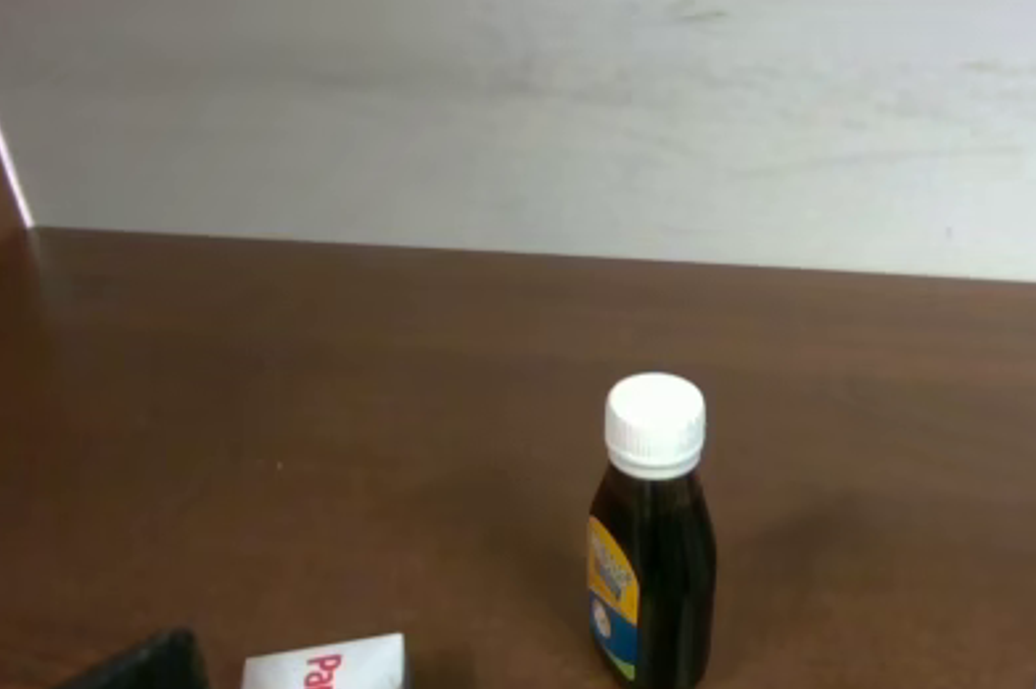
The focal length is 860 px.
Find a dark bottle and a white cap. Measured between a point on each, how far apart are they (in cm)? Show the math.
Dark bottle: pixel (651, 531), depth ≈ 26.2 cm
White cap: pixel (659, 415), depth ≈ 25.3 cm
Gap across the image ≈ 3.6 cm
Depth gap = 26.2 - 25.3 = 0.9 cm
Total distance = √(gap across the image² + depth gap²) = √(3.6² + 0.9²) = 3.7 cm
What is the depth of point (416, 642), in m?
0.32
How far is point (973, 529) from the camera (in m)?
0.38
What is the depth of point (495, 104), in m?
0.60
